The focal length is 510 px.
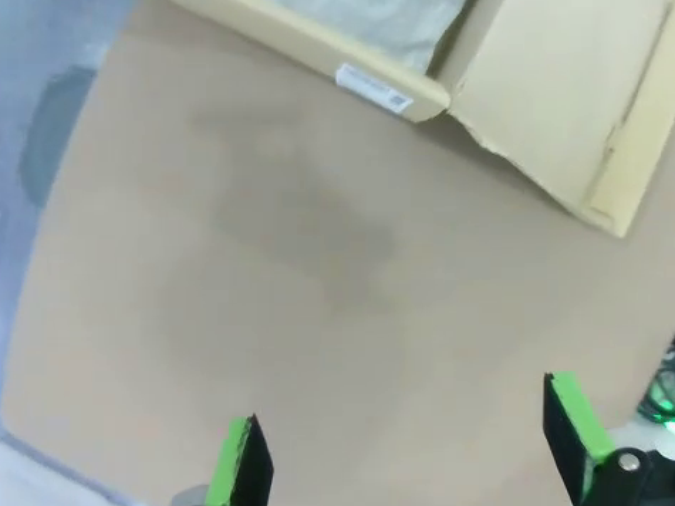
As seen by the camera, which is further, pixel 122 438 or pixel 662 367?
pixel 662 367

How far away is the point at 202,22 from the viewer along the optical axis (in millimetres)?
372

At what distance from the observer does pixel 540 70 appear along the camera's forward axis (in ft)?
1.041

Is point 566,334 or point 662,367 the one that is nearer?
point 566,334

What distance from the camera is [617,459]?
84mm

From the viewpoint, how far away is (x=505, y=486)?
0.473 meters

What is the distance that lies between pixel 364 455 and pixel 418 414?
0.065m

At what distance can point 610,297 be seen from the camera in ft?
1.450

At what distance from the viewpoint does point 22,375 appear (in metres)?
0.416

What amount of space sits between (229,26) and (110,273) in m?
0.223

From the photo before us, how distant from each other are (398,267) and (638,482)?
1.140 ft

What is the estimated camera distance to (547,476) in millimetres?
475

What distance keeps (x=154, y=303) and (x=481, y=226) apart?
11.14 inches

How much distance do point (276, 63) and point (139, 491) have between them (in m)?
0.414

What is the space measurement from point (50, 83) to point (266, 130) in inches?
42.80

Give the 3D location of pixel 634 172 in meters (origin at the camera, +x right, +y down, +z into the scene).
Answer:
(0.258, -0.072, 0.393)

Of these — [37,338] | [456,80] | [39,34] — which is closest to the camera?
[456,80]

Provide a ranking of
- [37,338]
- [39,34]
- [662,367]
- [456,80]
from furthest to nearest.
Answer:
[39,34], [662,367], [37,338], [456,80]

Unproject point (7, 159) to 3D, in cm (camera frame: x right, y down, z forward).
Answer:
(-89.1, -25.1, 117.5)

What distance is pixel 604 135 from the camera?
16.09 inches

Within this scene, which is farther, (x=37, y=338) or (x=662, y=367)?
(x=662, y=367)

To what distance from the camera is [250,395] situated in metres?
0.434

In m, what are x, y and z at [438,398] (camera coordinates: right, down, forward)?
(0.091, 0.133, 0.447)
